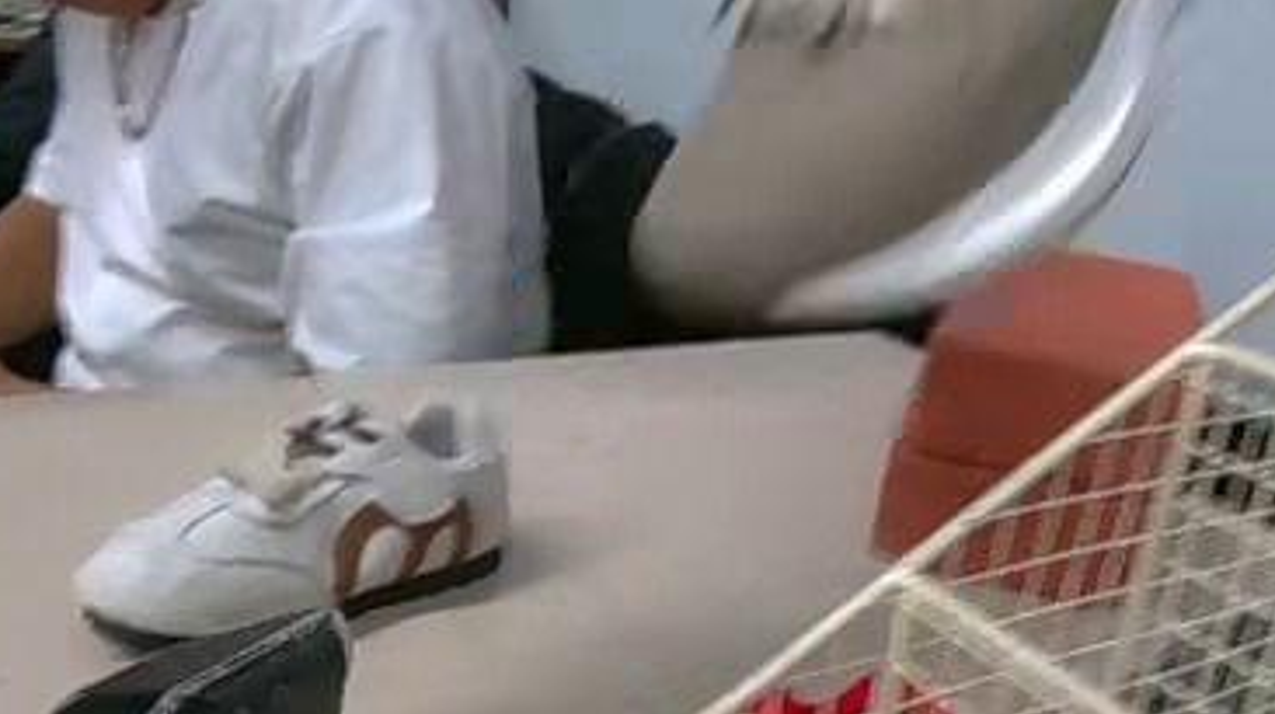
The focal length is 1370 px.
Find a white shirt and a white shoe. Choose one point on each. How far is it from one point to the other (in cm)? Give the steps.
White shirt: at (322, 207), depth ≈ 81.8 cm
White shoe: at (360, 513), depth ≈ 45.7 cm
Gap across the image ≈ 22.0 cm
Depth gap = 81.8 - 45.7 = 36.1 cm
Straight-line distance = √(gap across the image² + depth gap²) = √(22.0² + 36.1²) = 42.3 cm
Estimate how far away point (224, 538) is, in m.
0.436
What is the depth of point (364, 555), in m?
0.457
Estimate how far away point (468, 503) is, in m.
0.483
